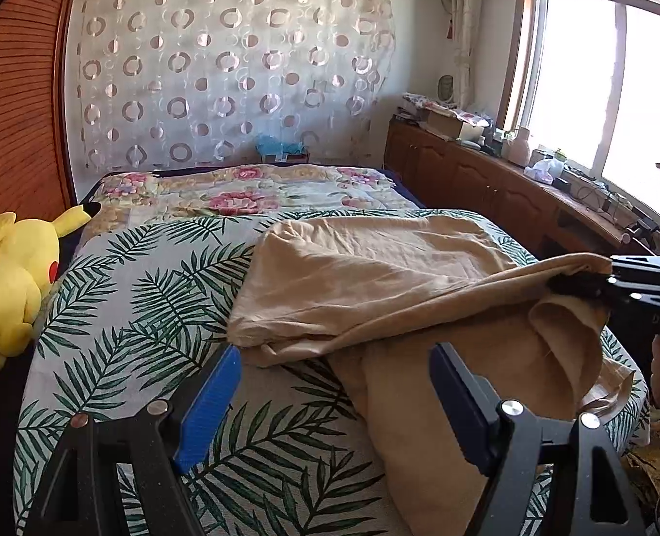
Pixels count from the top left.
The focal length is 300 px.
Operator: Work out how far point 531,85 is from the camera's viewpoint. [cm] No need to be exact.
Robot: 138
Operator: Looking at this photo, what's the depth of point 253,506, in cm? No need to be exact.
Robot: 13
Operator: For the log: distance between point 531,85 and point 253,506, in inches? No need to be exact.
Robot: 91
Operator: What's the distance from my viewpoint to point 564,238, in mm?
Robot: 1044
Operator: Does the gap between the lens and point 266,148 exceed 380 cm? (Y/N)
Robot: N.
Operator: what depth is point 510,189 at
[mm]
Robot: 1289
